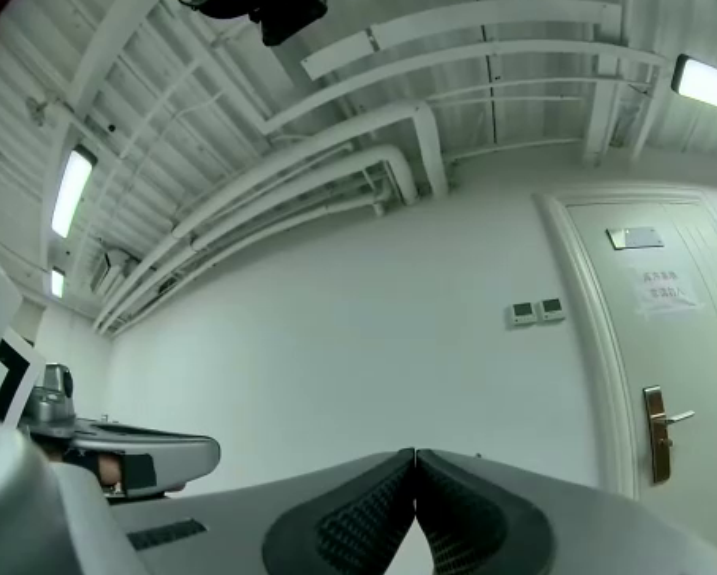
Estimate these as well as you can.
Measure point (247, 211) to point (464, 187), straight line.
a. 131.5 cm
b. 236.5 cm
a.
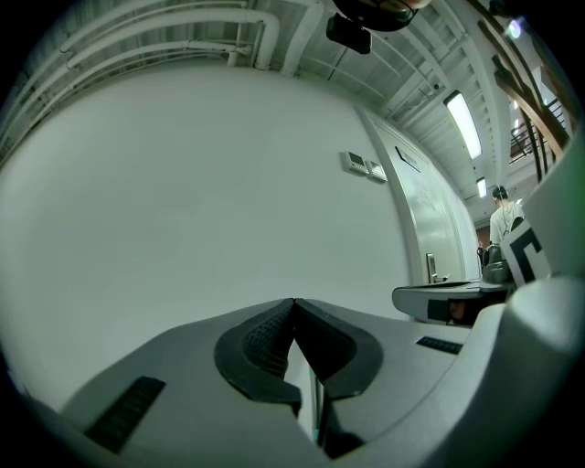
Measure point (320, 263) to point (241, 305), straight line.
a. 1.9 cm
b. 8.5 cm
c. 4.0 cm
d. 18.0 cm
d.
